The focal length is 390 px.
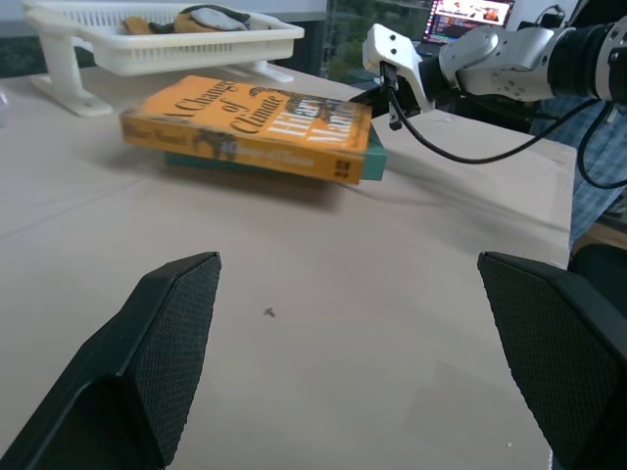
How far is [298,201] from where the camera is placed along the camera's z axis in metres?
0.375

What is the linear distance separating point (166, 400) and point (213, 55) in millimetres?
597

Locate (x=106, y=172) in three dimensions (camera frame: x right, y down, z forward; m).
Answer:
(-0.204, -0.064, 0.376)

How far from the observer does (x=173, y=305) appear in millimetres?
73

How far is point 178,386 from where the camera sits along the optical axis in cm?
7.3

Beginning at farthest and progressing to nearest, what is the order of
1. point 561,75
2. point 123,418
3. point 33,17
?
point 33,17
point 561,75
point 123,418

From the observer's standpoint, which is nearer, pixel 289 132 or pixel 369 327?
pixel 369 327

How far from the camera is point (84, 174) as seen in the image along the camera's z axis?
1.207ft

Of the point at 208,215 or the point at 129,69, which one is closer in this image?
the point at 208,215

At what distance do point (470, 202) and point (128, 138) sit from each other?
35.4 cm

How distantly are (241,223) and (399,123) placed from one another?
0.695 feet

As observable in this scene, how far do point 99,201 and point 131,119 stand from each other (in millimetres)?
83

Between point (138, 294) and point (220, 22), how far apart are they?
64.8 cm

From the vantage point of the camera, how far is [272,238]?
32.1cm

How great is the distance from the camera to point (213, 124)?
0.356 m

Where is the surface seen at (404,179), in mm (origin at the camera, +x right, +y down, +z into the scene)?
(103, -66, 438)

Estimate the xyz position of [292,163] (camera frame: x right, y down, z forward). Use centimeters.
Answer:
(-1.9, -7.0, 35.9)

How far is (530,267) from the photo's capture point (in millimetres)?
80

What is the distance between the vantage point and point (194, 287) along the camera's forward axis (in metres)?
0.084

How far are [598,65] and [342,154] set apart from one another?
0.219 meters

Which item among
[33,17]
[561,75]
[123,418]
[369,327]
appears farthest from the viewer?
[33,17]

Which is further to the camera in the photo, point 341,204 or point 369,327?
point 341,204

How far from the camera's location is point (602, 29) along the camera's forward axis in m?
0.311
